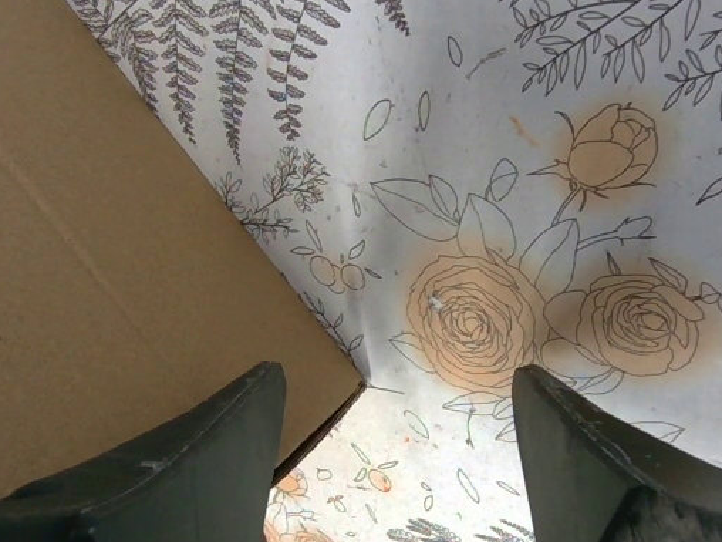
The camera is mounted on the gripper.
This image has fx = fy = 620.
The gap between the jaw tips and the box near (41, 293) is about 8.1 cm.
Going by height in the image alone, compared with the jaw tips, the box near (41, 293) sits higher.
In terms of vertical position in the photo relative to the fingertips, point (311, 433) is further down.
